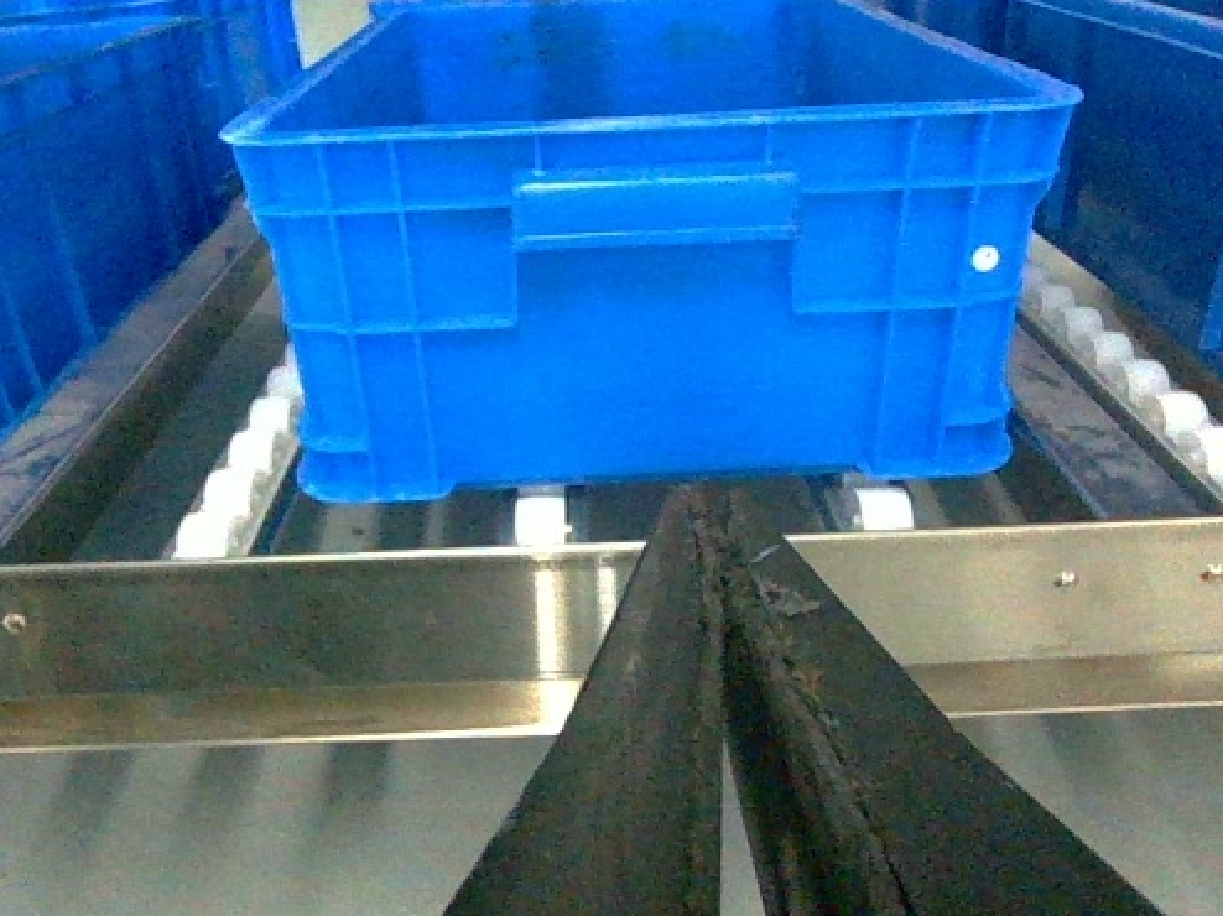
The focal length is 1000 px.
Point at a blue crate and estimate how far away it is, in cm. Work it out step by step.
Location: (649, 231)
Edge pixels: (276, 256), (1028, 220)
Apparent span = √((1028 - 276)² + (256 - 220)²) = 753 px
Real span ≈ 29.2 cm
Distance = focal length × real span / apparent span = 1000 × 29.2 / 753 = 38.8 cm
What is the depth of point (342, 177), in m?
0.366
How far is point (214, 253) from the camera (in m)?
0.704
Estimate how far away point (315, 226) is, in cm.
37.7
